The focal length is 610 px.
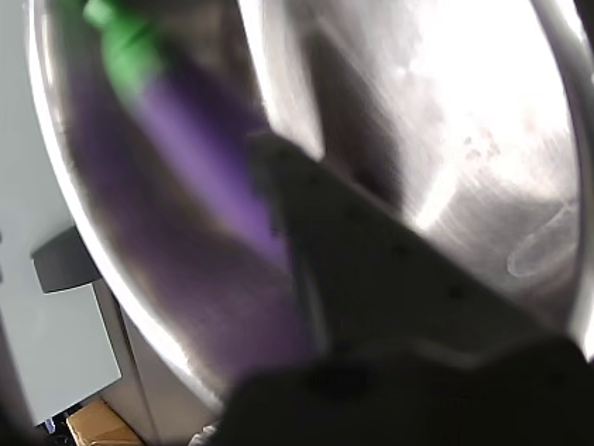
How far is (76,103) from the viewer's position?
0.230 metres

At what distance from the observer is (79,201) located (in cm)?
24.0

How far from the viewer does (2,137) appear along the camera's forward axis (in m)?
0.440

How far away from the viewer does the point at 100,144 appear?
0.789 ft

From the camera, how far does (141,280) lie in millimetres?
243

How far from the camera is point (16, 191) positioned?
1.516 feet
